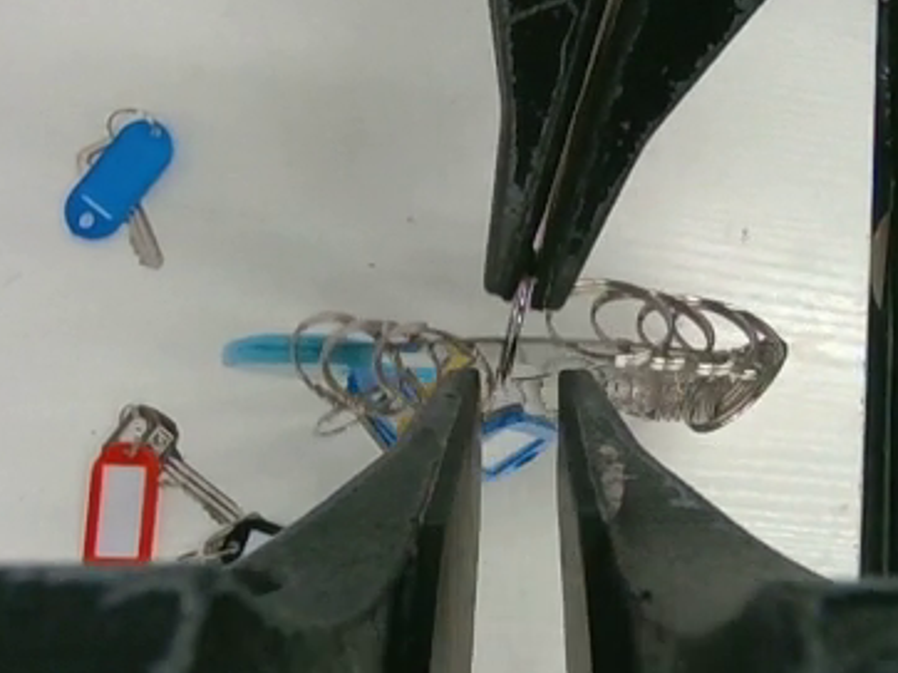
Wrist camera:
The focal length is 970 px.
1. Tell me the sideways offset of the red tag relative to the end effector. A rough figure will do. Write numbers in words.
Left: thirteen centimetres.
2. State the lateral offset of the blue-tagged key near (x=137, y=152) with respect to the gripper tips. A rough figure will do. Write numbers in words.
Left: thirteen centimetres.
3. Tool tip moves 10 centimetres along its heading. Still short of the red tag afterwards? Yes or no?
No.
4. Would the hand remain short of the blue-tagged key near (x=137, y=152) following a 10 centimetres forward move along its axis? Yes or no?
Yes.
